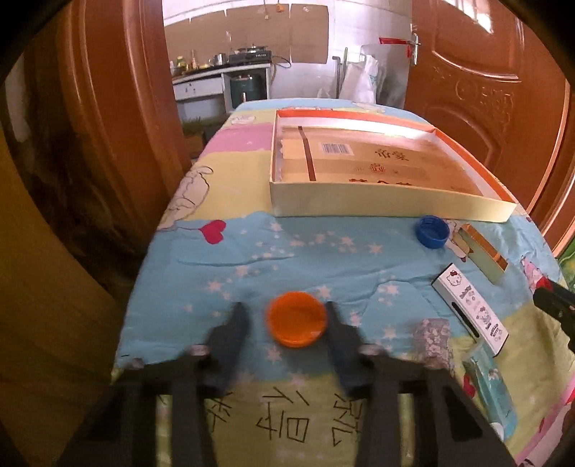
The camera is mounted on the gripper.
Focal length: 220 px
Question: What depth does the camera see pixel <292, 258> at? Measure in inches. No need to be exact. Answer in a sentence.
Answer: The distance from the camera to pixel <292, 258> is 6 in.

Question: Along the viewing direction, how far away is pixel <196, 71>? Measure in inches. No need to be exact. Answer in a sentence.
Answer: Pixel <196, 71> appears at a camera distance of 44 in.

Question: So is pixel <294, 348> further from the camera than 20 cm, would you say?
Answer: no

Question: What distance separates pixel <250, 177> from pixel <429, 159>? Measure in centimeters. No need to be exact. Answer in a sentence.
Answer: A string stretched from pixel <250, 177> to pixel <429, 159> would measure 26 cm.

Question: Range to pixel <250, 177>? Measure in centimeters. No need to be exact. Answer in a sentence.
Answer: Pixel <250, 177> has a depth from the camera of 22 cm.

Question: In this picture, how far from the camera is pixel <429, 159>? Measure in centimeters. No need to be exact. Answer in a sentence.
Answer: The depth of pixel <429, 159> is 25 cm.

